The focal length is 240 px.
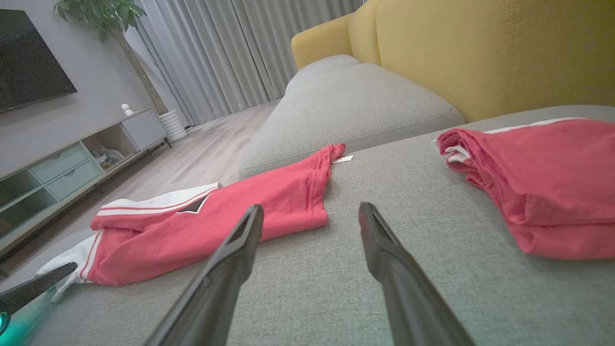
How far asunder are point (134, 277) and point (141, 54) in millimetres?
3938

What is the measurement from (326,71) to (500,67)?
129.6cm

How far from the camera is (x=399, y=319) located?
0.066m

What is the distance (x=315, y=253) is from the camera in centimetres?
20.3

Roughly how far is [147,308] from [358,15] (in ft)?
6.923

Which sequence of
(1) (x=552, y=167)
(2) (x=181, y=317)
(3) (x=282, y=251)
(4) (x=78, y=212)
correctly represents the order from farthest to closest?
1. (4) (x=78, y=212)
2. (3) (x=282, y=251)
3. (1) (x=552, y=167)
4. (2) (x=181, y=317)

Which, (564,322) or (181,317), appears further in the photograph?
(564,322)

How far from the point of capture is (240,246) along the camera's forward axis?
8.3 cm

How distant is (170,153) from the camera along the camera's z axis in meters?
2.596

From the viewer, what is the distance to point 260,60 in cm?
322.9

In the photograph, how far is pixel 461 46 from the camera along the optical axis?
49.3 centimetres

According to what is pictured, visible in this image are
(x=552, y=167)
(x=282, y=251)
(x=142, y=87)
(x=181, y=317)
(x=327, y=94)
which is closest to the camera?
(x=181, y=317)

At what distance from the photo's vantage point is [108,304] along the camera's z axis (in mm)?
230

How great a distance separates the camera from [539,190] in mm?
140

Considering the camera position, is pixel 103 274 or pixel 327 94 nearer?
pixel 103 274

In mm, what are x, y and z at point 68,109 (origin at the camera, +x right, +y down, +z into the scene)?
(-2201, -769, 2086)

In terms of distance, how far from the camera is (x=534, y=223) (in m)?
0.139

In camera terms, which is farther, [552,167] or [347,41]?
[347,41]

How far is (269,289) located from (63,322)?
0.768ft

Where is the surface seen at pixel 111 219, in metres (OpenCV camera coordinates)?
(-0.247, 0.034, 0.293)

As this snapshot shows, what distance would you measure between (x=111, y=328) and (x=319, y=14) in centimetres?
361.6

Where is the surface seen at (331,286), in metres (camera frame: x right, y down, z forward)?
(0.017, 0.069, 0.174)

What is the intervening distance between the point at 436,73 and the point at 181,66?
371.8 cm
